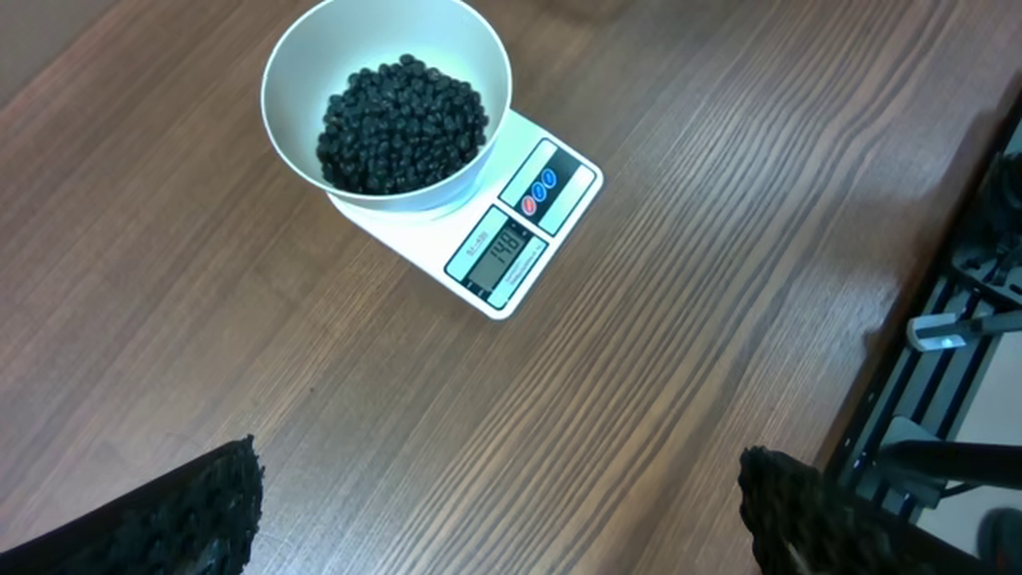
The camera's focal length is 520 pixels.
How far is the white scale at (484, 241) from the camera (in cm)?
43.3
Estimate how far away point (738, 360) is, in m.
0.407
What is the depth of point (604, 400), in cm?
39.8
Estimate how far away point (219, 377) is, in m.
0.397
